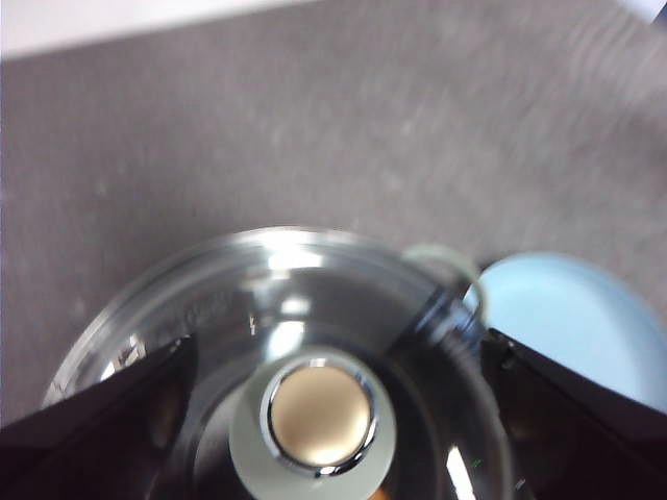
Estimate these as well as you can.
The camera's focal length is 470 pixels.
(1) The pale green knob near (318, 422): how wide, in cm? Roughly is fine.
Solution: 4
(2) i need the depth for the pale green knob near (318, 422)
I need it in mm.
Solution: 185
